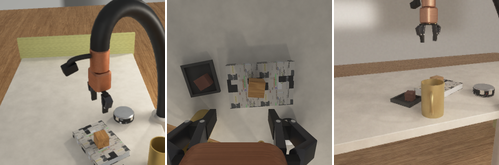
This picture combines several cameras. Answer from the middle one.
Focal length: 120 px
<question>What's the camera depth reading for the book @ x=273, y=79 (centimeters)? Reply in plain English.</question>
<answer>The camera is separated from the book @ x=273, y=79 by 34.0cm.</answer>
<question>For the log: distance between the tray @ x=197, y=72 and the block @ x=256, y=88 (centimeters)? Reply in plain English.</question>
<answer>The tray @ x=197, y=72 and the block @ x=256, y=88 sit about 18.5cm from each other.</answer>
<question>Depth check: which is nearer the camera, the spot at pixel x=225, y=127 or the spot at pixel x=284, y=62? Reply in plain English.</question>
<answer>Weighing the spot at pixel x=225, y=127 against the spot at pixel x=284, y=62 for camera distance, the nearer is the spot at pixel x=284, y=62.</answer>
